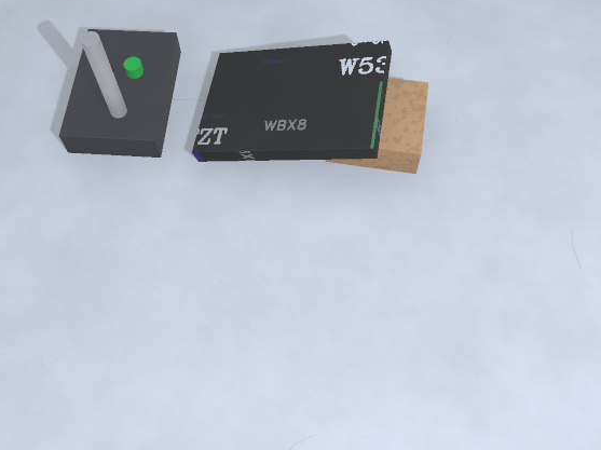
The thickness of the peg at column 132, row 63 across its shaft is 0.4 inches.
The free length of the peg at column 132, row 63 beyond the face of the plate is 0.3 inches.
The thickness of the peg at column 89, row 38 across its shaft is 0.4 inches.
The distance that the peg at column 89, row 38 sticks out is 2.7 inches.
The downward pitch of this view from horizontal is 64 degrees.
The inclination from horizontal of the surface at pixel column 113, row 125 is 0 degrees.
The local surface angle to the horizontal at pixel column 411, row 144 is 0 degrees.
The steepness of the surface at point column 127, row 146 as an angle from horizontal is 90 degrees.
